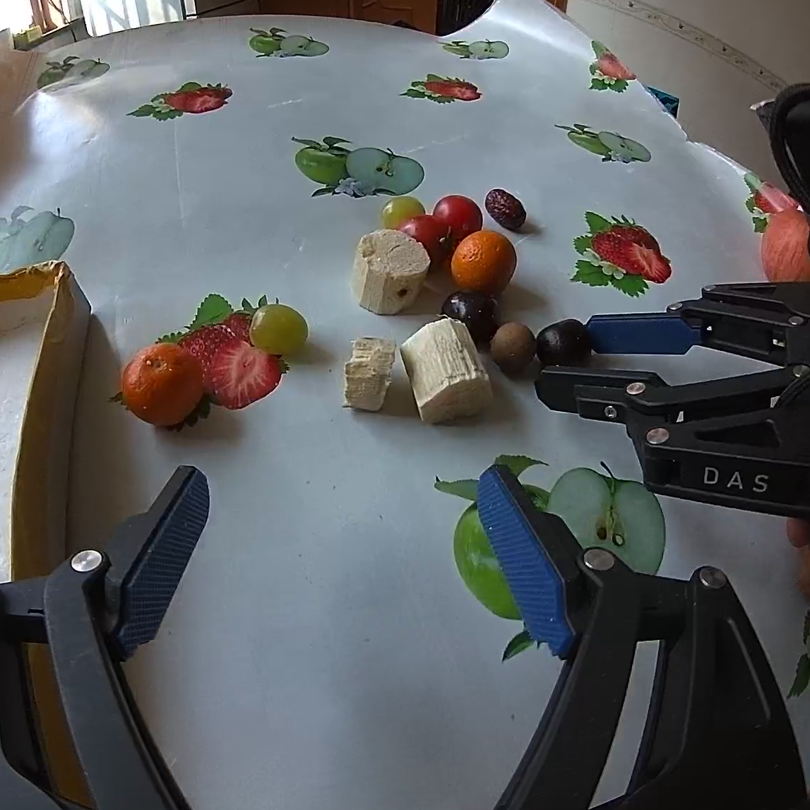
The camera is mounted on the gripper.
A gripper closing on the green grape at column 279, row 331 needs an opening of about 0.03m.
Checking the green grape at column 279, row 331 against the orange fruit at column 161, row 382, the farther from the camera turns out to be the green grape.
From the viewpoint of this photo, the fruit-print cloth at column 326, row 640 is 0.13m away.
